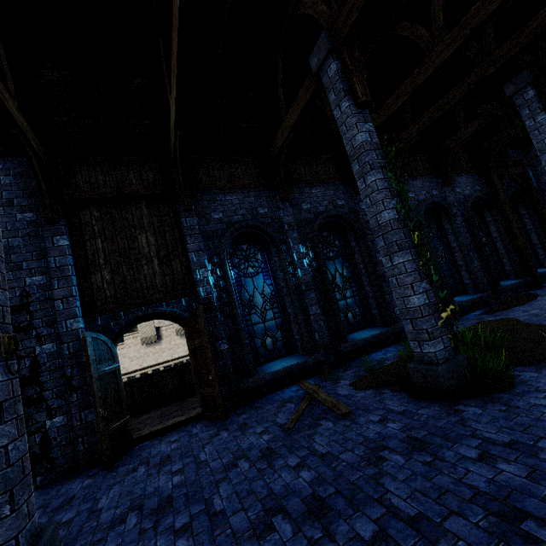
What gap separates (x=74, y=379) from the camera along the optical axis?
5.76 m

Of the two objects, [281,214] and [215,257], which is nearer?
[215,257]

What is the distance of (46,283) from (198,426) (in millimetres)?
4651

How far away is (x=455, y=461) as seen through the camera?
2.92 metres

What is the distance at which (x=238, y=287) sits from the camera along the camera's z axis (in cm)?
798

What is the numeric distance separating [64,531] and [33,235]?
5615mm

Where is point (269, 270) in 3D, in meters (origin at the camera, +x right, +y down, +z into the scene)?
(-0.12, -0.07, 8.45)

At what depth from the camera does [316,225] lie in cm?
866

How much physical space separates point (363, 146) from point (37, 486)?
891 centimetres

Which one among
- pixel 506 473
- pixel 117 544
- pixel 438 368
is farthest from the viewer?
pixel 438 368

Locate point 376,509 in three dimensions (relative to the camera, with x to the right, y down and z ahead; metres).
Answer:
(0.98, 2.24, 2.58)

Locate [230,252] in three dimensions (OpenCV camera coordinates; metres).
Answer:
(-1.26, -0.62, 8.14)

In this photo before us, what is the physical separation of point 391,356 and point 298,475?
5239 mm

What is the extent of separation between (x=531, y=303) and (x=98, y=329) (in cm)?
1344

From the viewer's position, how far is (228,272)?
7.27m

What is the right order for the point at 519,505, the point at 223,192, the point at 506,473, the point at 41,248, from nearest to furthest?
the point at 519,505 → the point at 506,473 → the point at 41,248 → the point at 223,192

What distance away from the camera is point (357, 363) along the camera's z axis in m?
7.86

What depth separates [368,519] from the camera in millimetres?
2490

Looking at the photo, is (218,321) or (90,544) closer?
(90,544)

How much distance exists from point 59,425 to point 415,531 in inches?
256

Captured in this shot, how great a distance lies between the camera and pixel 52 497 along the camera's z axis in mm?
4672

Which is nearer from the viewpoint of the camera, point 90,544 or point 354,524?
point 354,524

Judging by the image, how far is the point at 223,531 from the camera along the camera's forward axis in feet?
9.32
